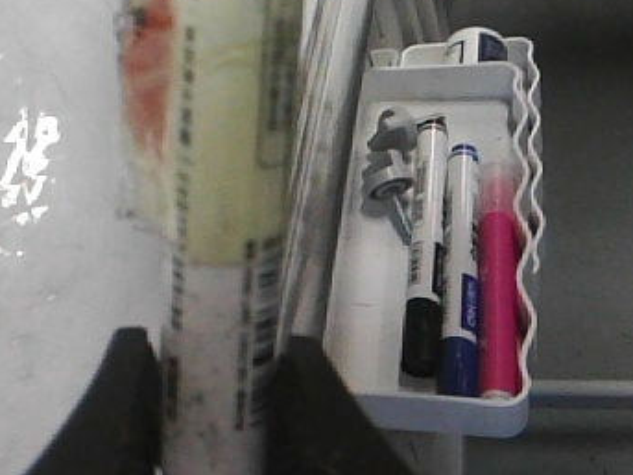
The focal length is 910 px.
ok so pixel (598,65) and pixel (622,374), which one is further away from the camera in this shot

pixel (598,65)

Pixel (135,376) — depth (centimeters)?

9.9 centimeters

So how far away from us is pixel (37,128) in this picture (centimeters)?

21.3 centimeters

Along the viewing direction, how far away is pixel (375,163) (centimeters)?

49.3 centimeters

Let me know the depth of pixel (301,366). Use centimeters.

10.5 centimeters

